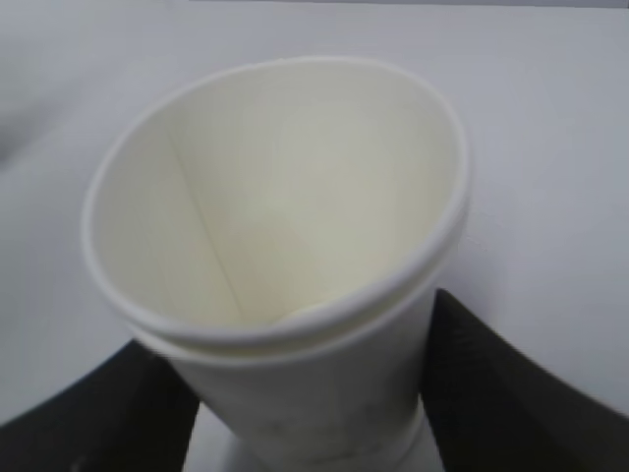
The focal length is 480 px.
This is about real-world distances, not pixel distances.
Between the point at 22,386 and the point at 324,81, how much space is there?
0.486 ft

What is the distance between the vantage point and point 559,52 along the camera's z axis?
0.924 ft

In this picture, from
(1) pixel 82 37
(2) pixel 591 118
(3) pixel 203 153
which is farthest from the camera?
(1) pixel 82 37

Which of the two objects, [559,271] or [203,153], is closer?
[203,153]

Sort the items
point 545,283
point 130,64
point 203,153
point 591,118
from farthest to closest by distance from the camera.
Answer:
point 130,64 > point 591,118 > point 545,283 > point 203,153

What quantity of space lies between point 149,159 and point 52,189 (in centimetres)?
18.5

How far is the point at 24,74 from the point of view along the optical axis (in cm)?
38.8

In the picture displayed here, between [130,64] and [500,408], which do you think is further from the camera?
[130,64]

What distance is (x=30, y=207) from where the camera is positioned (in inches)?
9.73

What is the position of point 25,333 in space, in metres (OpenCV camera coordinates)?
(-0.111, 0.044, 0.185)

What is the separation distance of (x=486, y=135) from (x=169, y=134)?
171mm

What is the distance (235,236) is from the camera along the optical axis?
0.132 metres

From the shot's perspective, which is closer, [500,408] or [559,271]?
[500,408]

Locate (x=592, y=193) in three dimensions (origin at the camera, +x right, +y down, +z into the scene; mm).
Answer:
(110, -10, 194)

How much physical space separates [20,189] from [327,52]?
20.6 cm

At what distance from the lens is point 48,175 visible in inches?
10.53

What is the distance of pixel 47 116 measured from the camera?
324 millimetres

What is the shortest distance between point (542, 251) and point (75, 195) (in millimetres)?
220

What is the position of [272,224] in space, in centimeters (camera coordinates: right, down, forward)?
(-1.2, 0.2, 13.5)

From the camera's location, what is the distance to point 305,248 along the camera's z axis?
0.143 m

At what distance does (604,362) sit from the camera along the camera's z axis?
0.466 ft

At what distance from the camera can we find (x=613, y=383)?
0.137m

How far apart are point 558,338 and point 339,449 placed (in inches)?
3.30
